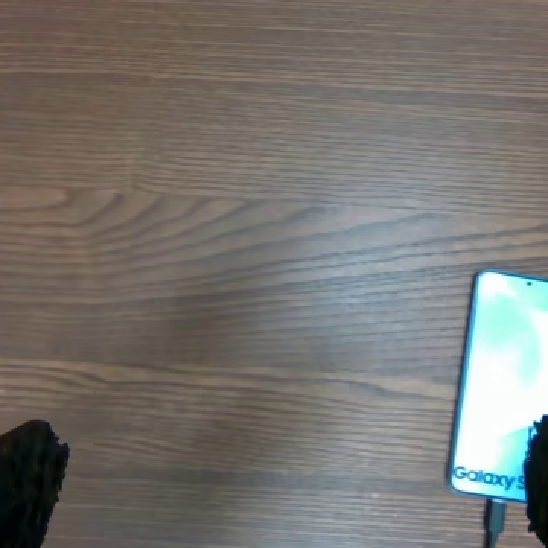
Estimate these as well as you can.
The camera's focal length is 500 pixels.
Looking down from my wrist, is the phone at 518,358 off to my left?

nope

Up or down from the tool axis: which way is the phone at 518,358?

down

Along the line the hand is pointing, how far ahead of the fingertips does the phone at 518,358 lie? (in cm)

about 21.8 cm

